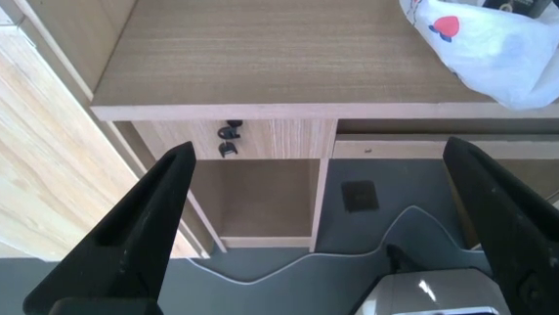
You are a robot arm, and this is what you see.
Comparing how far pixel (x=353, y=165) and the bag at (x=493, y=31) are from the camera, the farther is pixel (x=353, y=165).
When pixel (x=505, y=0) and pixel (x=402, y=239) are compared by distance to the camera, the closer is pixel (x=505, y=0).
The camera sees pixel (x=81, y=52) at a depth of 0.40m.
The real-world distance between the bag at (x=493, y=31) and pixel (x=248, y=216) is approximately 0.77m.
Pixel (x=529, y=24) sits 0.34m from the camera.
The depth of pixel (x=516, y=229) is 0.09m.
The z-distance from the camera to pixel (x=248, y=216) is 0.97m.
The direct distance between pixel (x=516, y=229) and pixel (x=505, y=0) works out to 0.44m.
